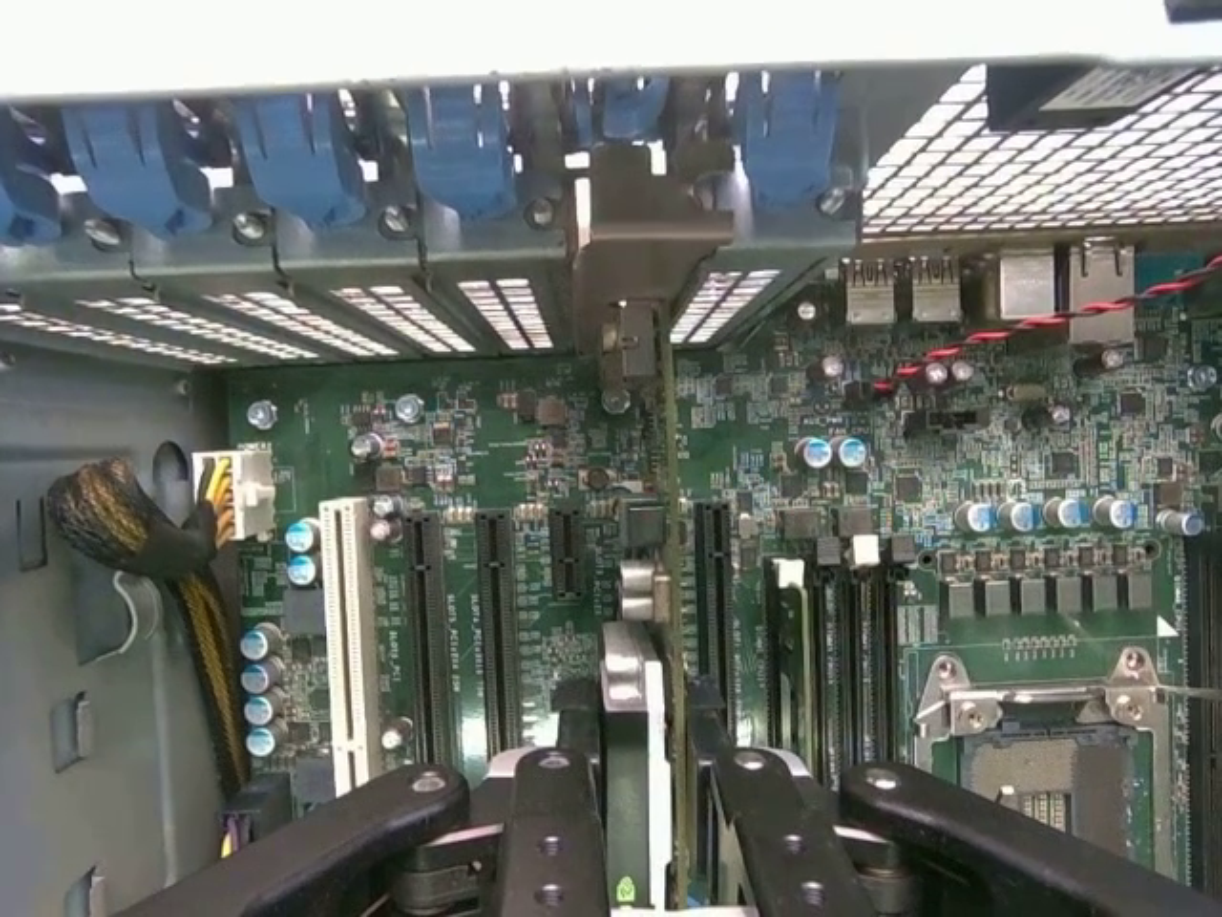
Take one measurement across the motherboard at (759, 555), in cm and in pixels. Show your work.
Actual size ≈ 26.9 cm
Endpoints: (276, 519), (1198, 589)
Apparent size = sqrt((1198 - 276)^2 + (589 - 519)^2) = 925 px
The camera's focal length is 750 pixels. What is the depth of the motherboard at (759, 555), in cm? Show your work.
Depth = focal length * actual size / apparent size = 750 * 26.9 / 925 = 21.8 cm
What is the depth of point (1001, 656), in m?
0.218
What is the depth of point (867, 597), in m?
0.211
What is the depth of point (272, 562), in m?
0.214
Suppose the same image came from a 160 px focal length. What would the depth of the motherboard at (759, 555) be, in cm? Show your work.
Depth = focal length * actual size / apparent size = 160 * 26.9 / 925 = 4.7 cm
